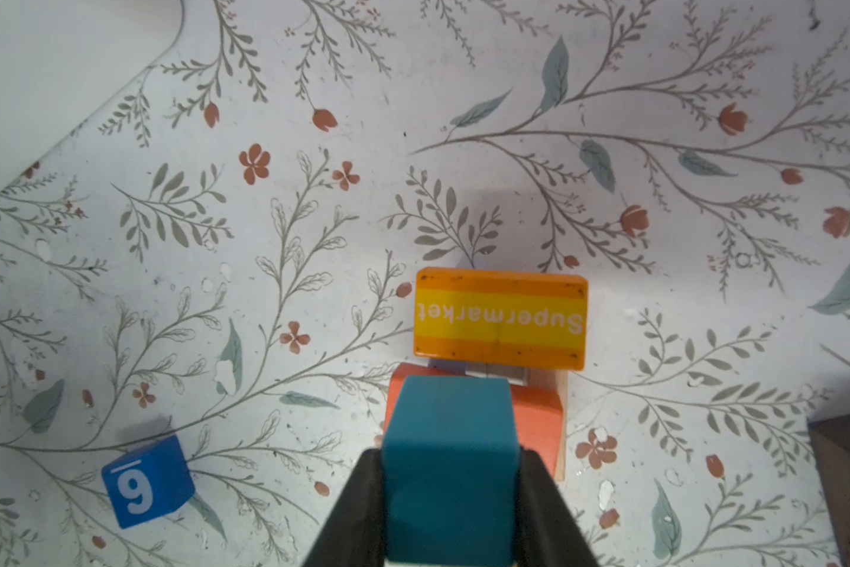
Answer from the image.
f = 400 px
### Does the teal block seen at (449, 454) have a width larger than 2 in?
no

